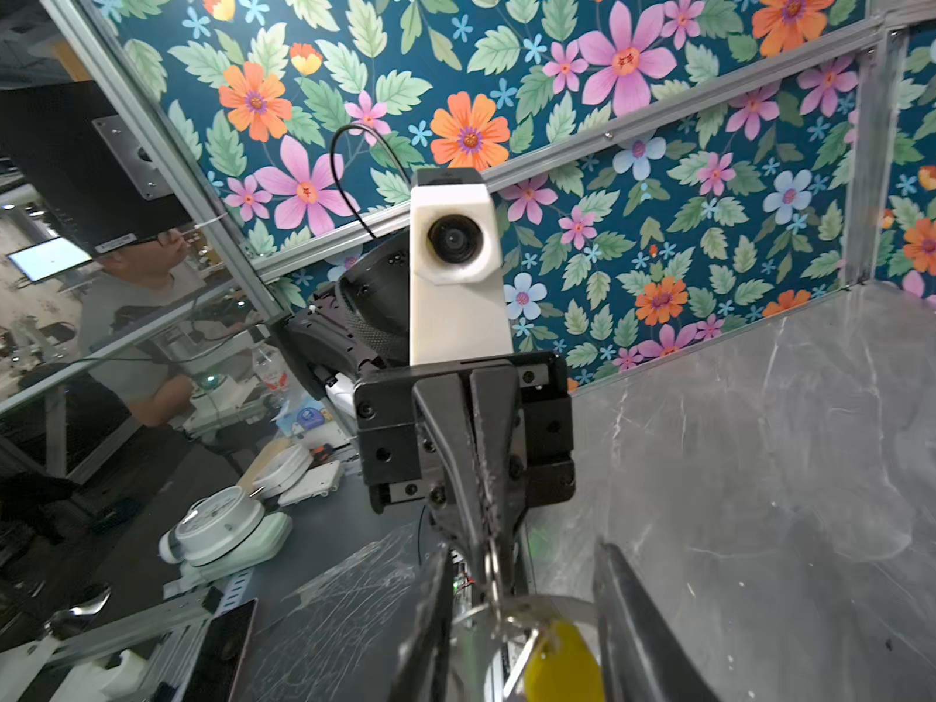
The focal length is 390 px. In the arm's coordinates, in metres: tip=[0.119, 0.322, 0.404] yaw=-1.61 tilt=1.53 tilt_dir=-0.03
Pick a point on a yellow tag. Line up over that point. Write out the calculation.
Yellow tag: pixel (578, 678)
Where the gripper would land: below the picture
Error right in the picture: about 0.007 m
Error up in the picture: about -0.012 m, after correcting for the viewing angle (in raw pixels, the point is above the landing spot)
Picture right, in the arm's axes = (cos(yaw), sin(yaw)) = (cos(-1.61), sin(-1.61)) = (-0.039, -0.999)
Picture up, in the arm's axes = (-sin(yaw), cos(yaw)) = (0.999, -0.039)
Move = error right * picture right + error up * picture up = 0.007 * (-0.039, -0.999) + (-0.012) * (0.999, -0.039) = (-0.012, -0.007) m
New position = tip + move = (0.119, 0.322) + (-0.012, -0.007) = (0.107, 0.315) m
Length of the move = sqrt((-0.012)^2 + (-0.007)^2) = 0.014 m
Lined up already (within 0.02 m)? 0.014 < 0.02, so yes
